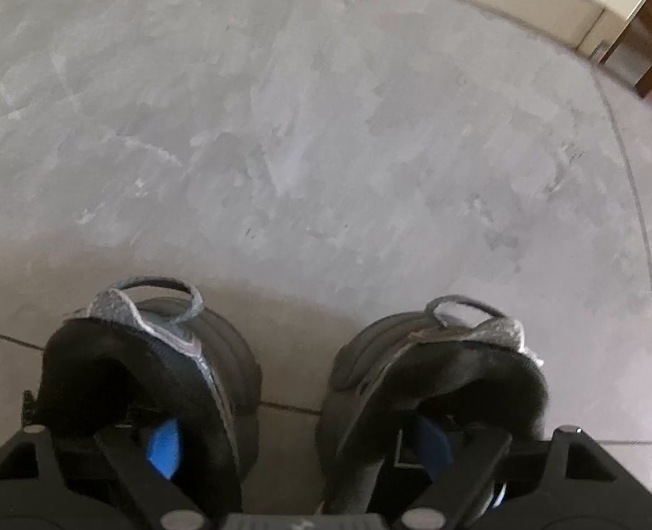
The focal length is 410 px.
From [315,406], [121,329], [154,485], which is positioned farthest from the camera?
[315,406]

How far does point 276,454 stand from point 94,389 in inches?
4.06

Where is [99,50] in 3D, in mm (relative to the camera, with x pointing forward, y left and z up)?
(265, 181, 181)

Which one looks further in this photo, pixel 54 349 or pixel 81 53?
pixel 81 53

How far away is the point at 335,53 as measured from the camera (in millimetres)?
285

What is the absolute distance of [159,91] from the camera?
0.823ft

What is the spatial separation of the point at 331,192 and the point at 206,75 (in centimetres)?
13.1

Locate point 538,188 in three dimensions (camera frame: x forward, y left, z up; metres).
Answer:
(0.263, -0.152, 0.058)

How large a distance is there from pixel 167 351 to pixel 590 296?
0.262 meters

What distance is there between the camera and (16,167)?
0.216 m

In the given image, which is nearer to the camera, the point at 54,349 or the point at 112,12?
the point at 54,349

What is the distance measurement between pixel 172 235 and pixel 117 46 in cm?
19.2

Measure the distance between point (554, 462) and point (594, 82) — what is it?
0.451 m

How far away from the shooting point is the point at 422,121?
26.8 cm

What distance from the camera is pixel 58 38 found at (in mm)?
269

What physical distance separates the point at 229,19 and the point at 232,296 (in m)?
0.240

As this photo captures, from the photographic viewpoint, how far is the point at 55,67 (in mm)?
255

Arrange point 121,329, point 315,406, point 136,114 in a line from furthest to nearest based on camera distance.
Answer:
point 136,114 > point 315,406 > point 121,329

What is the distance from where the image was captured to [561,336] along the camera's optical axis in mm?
222

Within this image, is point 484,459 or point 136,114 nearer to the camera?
point 484,459

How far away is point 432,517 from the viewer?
0.176 feet

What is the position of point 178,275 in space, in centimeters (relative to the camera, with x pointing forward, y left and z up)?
(20.4, 7.7, -0.4)

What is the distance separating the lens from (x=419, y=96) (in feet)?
0.914
